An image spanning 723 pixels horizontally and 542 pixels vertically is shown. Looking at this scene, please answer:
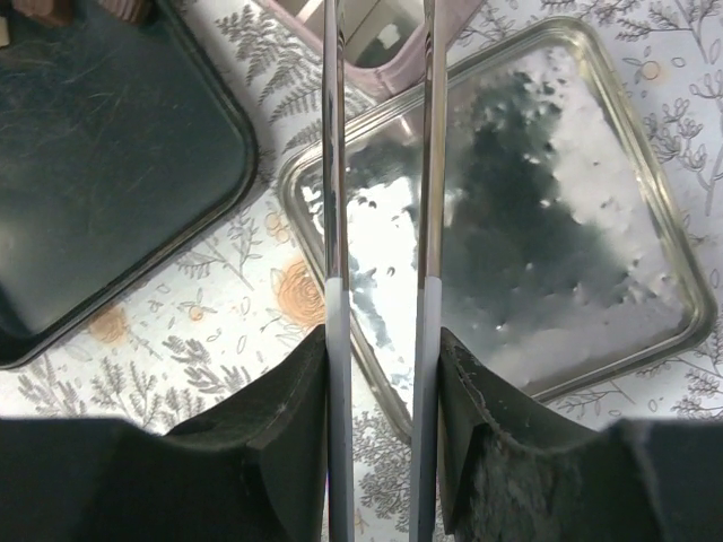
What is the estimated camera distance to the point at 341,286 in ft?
0.40

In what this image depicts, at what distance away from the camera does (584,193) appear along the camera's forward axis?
25.4 centimetres

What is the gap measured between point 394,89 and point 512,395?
215 mm

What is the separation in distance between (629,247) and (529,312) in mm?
63

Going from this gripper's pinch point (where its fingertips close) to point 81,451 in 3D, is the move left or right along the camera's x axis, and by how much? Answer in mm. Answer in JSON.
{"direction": "left", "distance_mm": 26}

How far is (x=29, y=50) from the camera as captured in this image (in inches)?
12.09

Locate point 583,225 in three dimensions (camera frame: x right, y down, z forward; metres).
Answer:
(0.119, -0.025, 0.256)

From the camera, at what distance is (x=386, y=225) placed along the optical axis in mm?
276

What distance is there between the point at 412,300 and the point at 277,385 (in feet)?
0.62

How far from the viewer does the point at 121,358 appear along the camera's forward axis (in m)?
0.32

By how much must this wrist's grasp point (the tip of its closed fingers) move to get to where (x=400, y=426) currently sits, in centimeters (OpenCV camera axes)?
(1.7, 7.3, 14.2)

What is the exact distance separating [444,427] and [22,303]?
32.5cm

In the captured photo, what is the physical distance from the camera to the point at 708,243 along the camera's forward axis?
0.25 m

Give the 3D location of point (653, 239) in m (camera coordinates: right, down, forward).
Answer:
(0.155, -0.016, 0.250)

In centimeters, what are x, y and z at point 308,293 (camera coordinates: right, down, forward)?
(-3.1, 1.3, 29.3)

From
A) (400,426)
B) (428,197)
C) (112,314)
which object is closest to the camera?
(428,197)

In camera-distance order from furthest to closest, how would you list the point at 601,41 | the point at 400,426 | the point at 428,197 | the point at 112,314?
1. the point at 112,314
2. the point at 400,426
3. the point at 601,41
4. the point at 428,197

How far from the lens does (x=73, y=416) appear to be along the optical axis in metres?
0.34

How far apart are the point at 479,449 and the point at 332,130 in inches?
3.59

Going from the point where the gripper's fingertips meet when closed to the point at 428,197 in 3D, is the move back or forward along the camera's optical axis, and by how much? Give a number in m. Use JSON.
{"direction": "back", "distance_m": 0.021}

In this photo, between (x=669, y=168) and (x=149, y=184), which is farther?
(x=149, y=184)

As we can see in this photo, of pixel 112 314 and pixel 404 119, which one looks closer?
pixel 404 119

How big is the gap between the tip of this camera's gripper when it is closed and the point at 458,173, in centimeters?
14.4

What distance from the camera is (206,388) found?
1.033 feet

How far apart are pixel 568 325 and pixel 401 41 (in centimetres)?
18.0

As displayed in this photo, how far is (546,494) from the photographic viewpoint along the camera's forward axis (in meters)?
0.05

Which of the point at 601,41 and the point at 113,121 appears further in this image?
the point at 113,121
